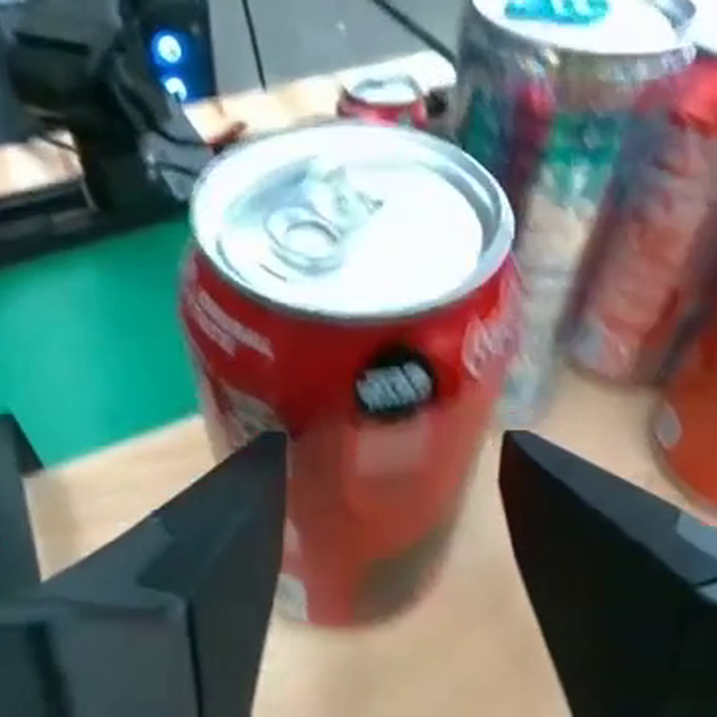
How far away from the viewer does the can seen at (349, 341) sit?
about 9.8 cm
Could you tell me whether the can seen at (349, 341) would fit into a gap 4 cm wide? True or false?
false
